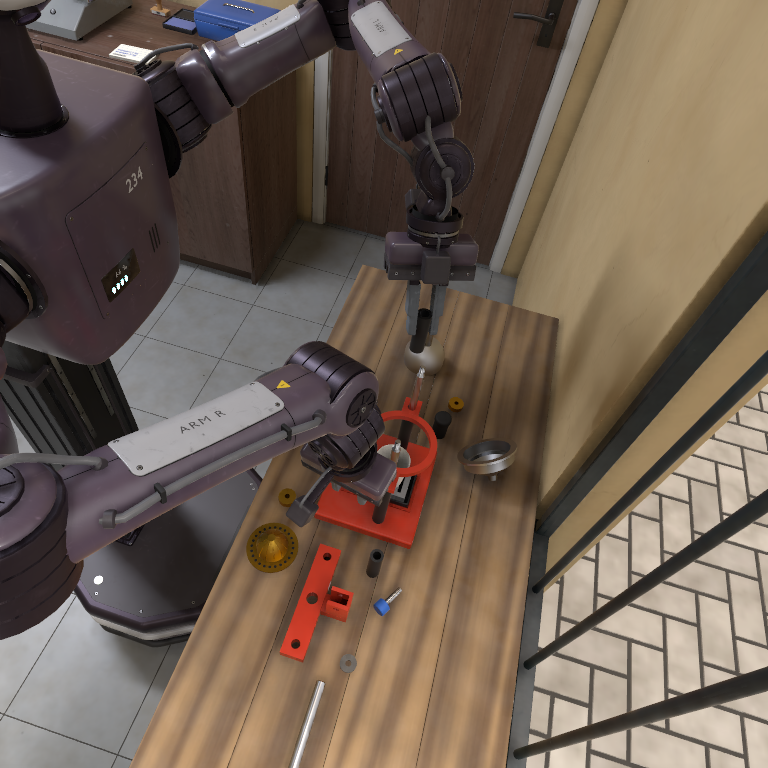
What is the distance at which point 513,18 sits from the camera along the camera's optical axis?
184.3 cm

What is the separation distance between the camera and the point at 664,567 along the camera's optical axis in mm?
556

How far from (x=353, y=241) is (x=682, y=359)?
6.939 feet

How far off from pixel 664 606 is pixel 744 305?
1476 mm

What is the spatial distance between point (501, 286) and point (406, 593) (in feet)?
6.134

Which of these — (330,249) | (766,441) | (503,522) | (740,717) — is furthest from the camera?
(330,249)

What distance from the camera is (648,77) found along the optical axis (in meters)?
1.147

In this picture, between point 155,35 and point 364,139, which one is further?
point 364,139

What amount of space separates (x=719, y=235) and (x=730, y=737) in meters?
1.570

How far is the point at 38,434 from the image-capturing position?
1060mm

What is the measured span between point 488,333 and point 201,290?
145.5 cm

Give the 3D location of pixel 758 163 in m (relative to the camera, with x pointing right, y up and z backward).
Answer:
(0.367, 0.216, -0.562)

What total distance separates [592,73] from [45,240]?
6.144ft

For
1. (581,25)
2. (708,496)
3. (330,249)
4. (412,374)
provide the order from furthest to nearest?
(330,249)
(708,496)
(581,25)
(412,374)

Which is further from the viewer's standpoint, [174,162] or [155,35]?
[155,35]

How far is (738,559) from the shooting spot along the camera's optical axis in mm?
1870

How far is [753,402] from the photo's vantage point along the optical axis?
229.3cm

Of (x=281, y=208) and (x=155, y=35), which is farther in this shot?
(x=281, y=208)

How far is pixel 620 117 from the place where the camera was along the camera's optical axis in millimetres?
1311

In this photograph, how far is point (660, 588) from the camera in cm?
177.9

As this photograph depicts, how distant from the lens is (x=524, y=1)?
1.800 m

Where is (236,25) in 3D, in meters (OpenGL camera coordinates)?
(-0.479, 1.164, -1.862)

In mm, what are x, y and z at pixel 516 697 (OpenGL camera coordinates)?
(204, -482, -881)
